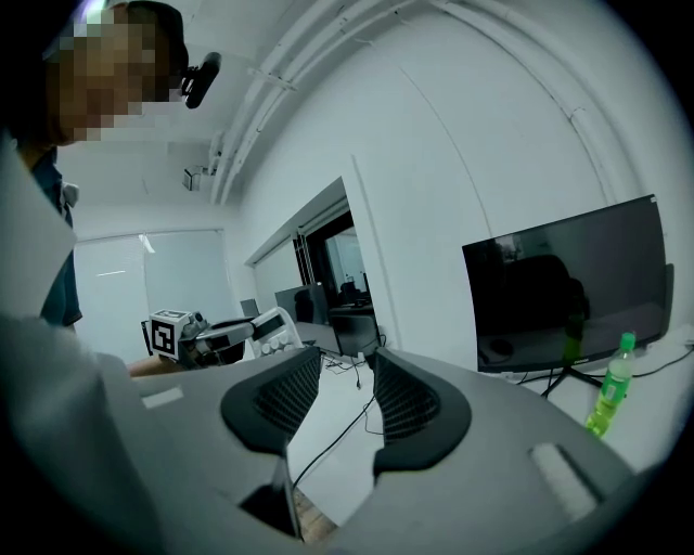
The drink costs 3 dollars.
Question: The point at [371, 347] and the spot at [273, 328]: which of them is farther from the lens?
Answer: The point at [371, 347].

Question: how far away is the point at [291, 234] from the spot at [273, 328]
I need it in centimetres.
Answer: 145.2 centimetres.

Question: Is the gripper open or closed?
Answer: The gripper is open, with a clear gap between its two black jaws.

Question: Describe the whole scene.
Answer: A gripper with black ribbed jaws reaches over a white surface in a white-walled room, seen through a fisheye lens. A dark monitor and a green bottle are on the right, with more screens near an opening in the wall further back. On the left stands a person with a blurred face, next to a device bearing a black-and-white square marker.

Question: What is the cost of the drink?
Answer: The drink costs 3 dollars.

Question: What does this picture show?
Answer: It shows a fisheye view past a gripper's black jaws into a white room with monitors, a green bottle and a person standing at the left.

